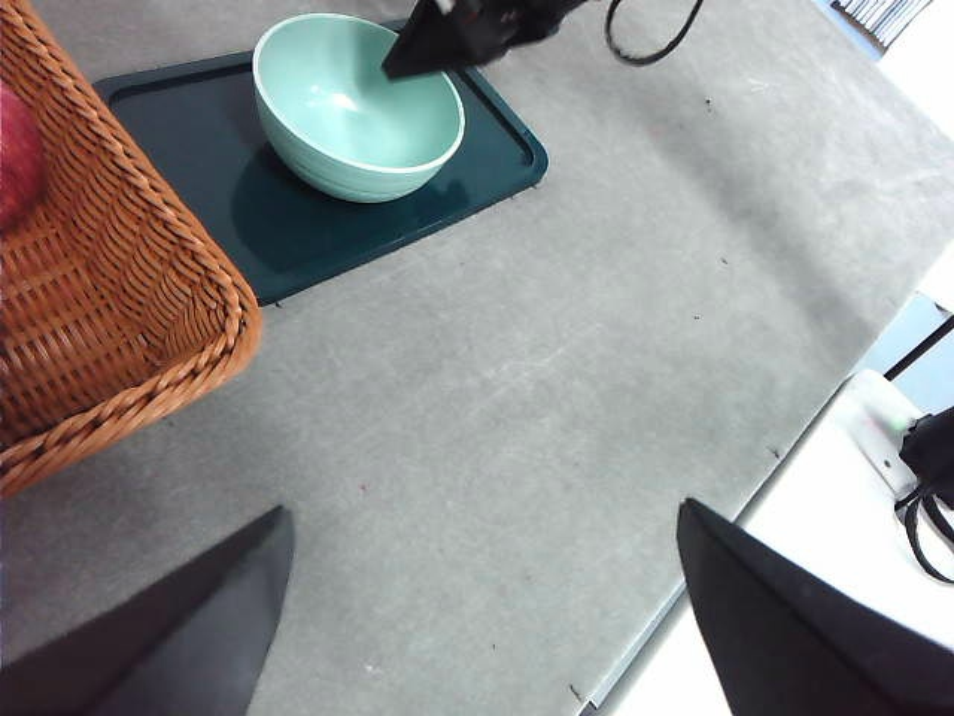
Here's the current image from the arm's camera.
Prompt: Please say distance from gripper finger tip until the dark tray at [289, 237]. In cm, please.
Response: Roughly 30.0 centimetres.

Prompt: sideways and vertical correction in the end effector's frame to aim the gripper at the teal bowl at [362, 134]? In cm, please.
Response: Go 8.3 centimetres to the left and 5.3 centimetres up.

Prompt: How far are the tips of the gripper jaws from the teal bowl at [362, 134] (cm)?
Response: I'd put it at 37.3 centimetres.

